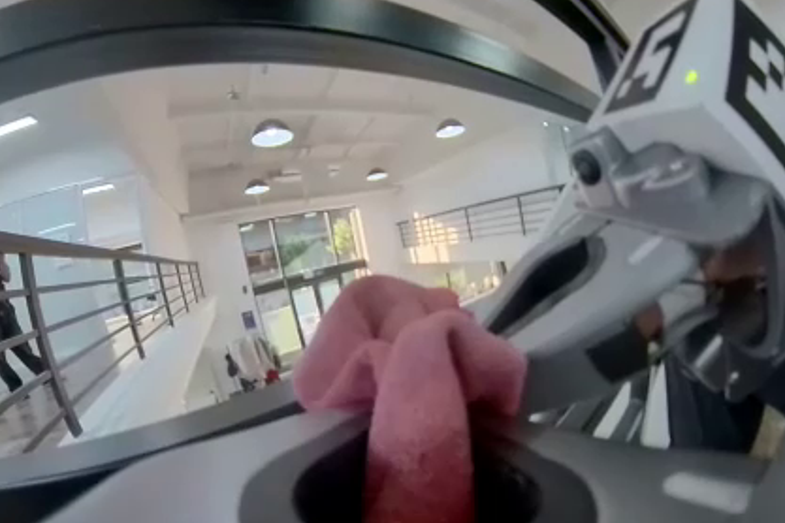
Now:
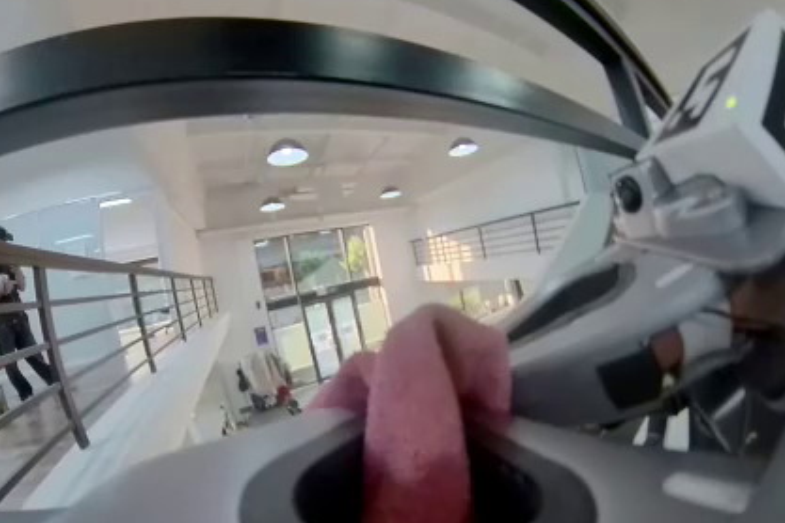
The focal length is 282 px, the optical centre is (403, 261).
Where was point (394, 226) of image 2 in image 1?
[380, 209]
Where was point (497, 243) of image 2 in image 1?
[483, 225]
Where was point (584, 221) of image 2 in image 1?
[565, 202]
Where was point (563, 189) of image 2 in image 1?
[549, 172]
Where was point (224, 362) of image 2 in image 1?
[213, 347]
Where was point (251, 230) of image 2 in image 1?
[236, 214]
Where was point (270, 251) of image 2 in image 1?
[255, 235]
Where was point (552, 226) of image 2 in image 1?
[537, 209]
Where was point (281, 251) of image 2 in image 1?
[267, 234]
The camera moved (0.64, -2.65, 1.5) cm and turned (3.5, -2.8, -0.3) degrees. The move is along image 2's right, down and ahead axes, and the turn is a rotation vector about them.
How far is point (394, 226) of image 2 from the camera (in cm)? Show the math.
Match in image 1: (380, 209)
Lens distortion: small
Corrected for the turn = (380, 209) rotated by (-3.5, 2.8, 0.3) degrees = (394, 227)
Parallax in y = 227 − 226 = 1 px, too small to triangulate
Estimated depth ≈ 824.5 cm
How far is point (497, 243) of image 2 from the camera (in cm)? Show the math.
Match in image 1: (483, 225)
Lens distortion: small
Corrected for the turn = (483, 225) rotated by (-3.5, 2.8, 0.3) degrees = (498, 242)
Parallax in x = 498 − 497 = 1 px, too small to triangulate
Estimated depth ≈ 603.4 cm
